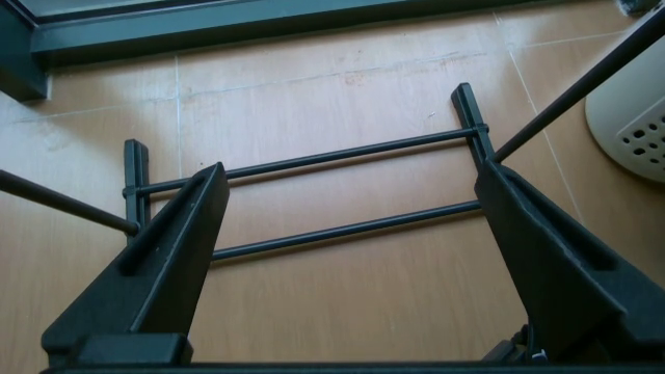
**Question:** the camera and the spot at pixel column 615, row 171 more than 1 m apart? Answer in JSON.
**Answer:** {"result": false}

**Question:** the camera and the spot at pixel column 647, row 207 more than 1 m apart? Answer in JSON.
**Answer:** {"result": false}

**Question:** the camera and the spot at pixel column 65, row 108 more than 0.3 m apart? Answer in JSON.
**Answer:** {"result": true}

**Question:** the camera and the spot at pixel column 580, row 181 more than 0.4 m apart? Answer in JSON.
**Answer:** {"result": true}

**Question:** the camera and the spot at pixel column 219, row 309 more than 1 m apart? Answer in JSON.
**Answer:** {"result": false}

